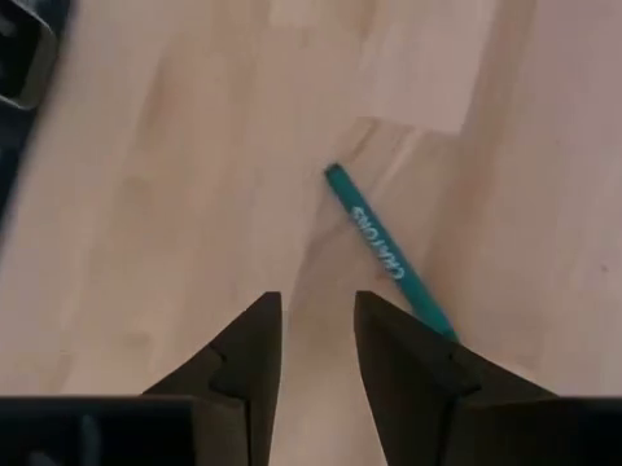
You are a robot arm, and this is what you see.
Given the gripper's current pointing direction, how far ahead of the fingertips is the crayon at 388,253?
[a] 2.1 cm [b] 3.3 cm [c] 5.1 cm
[c] 5.1 cm
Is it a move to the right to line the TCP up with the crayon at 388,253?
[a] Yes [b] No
[a] Yes
